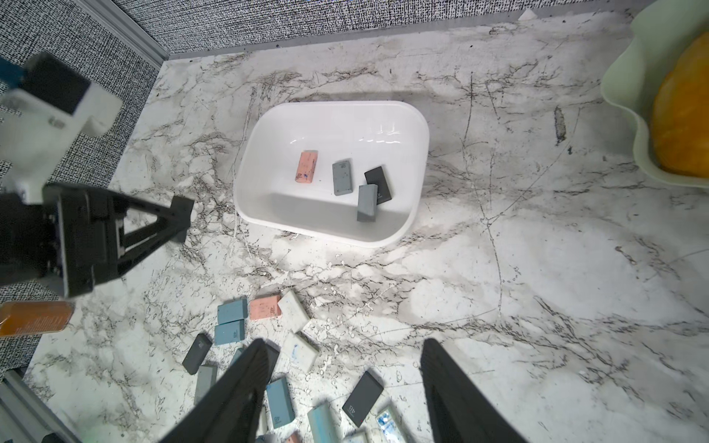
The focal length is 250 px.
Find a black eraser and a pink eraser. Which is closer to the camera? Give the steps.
Black eraser: pixel (365, 394), depth ~ 27.2 cm
Pink eraser: pixel (308, 155), depth ~ 38.7 cm
Comparison: 27.2 < 38.7
Answer: black eraser
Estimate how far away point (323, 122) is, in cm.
35.8
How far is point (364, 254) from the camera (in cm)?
32.4
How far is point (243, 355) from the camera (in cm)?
8.3
